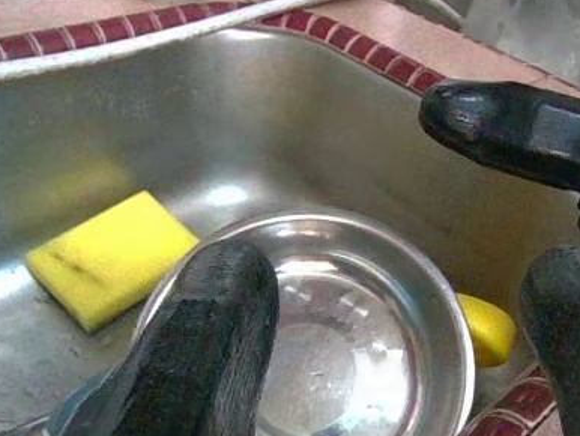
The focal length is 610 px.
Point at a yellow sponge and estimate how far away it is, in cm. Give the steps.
Location: (101, 268)
Endpoints: (55, 295), (173, 218)
Apparent span = sqrt((173 - 55)^2 + (295 - 218)^2) = 141 px
Real span: about 9.1 cm
Depth = focal length * real span / apparent span = 610 * 9.1 / 141 = 39.4 cm
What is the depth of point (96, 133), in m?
0.383
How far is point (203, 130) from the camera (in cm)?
43.9
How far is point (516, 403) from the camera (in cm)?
19.1
